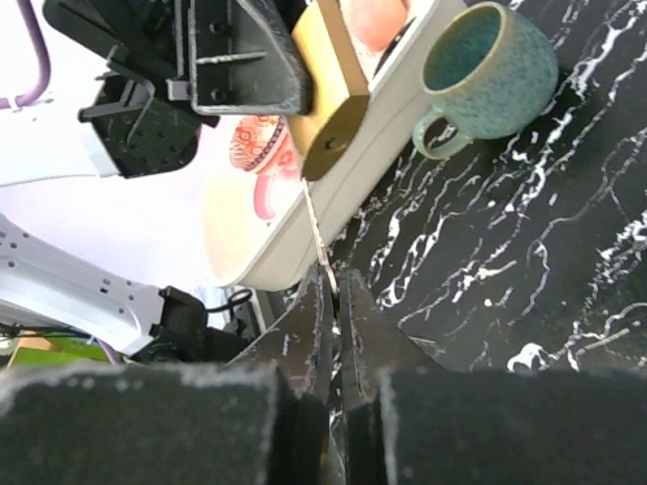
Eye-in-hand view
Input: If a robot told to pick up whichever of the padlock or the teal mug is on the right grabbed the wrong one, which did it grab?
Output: The padlock
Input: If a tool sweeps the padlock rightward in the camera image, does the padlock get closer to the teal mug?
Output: Yes
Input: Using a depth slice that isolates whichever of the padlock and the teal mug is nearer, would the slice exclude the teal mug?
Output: Yes
